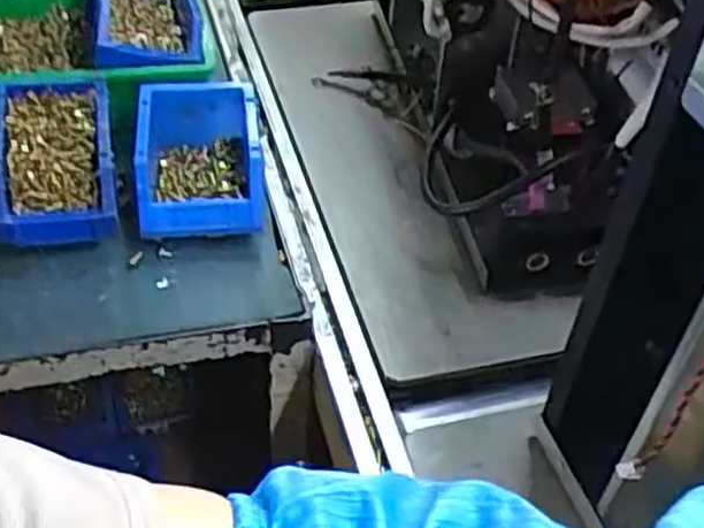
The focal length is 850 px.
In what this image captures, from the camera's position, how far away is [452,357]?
0.711 meters

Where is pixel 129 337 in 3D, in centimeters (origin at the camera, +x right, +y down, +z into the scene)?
(-17.5, 5.8, 66.2)

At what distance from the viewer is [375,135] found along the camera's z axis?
91.8cm

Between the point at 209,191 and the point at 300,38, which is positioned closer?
the point at 209,191

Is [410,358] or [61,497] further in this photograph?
[410,358]

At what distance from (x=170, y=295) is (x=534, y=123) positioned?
0.352 metres

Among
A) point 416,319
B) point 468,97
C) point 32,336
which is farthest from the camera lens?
point 468,97

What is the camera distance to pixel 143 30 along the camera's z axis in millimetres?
846

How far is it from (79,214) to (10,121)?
4.32 inches

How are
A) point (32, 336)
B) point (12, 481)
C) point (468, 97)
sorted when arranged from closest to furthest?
point (12, 481)
point (32, 336)
point (468, 97)

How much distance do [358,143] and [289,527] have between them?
2.256ft

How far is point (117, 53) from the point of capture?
80.0 cm

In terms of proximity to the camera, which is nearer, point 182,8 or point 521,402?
point 521,402

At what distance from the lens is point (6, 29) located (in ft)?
2.815

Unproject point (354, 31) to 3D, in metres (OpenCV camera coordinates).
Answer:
(0.003, -0.295, 1.085)

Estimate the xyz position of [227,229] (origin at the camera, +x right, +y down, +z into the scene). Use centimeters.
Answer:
(-10.8, -3.0, 73.1)

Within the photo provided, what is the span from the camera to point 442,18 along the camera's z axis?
0.764 metres

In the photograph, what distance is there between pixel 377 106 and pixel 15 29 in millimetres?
390

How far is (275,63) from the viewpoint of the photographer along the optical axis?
3.249 ft

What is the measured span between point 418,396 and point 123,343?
24.4cm

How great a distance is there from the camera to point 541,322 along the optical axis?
73.3 centimetres

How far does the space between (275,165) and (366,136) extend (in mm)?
110

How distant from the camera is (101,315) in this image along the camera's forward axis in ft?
2.254
